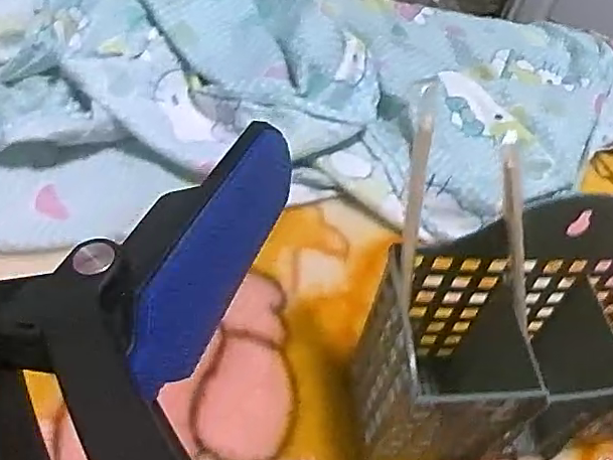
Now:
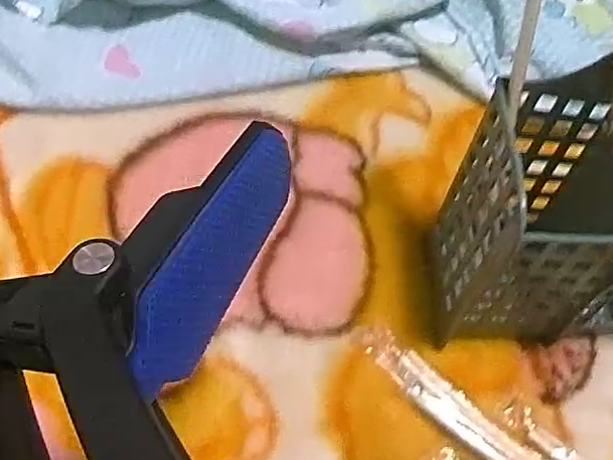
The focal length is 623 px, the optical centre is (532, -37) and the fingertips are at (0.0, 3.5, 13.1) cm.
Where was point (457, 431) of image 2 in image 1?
out of view
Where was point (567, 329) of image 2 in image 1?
[487, 453]
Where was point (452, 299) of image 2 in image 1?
[371, 432]
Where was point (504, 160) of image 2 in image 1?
[398, 328]
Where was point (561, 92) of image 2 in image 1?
[455, 253]
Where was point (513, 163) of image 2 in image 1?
[405, 334]
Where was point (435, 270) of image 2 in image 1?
[355, 402]
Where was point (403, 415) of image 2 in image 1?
out of view
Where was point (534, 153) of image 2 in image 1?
[430, 316]
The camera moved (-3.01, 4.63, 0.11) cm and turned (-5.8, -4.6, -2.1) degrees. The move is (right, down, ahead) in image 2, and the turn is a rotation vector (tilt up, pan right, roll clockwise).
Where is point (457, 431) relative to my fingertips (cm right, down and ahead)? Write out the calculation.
Match in image 1: out of view, so can't triangulate
Estimated depth ≈ 21.5 cm
Right of the camera ≈ -3.3 cm
Down from the camera ≈ 20.6 cm
From the fingertips = (right, down, depth) - fingertips = (-3.3, 20.6, 21.5) - (0.0, 3.5, 13.1) = (-3.3, 17.1, 8.4) cm
Between the fingers? no
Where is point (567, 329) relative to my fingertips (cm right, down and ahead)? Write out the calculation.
Match in image 1: (487, 453)
Lens distortion: too large to triangulate
Estimated depth ≈ 27.2 cm
Right of the camera ≈ 1.7 cm
Down from the camera ≈ 18.3 cm
From the fingertips = (right, down, depth) - fingertips = (1.7, 18.3, 27.2) - (0.0, 3.5, 13.1) = (1.7, 14.8, 14.1) cm
Between the fingers? no
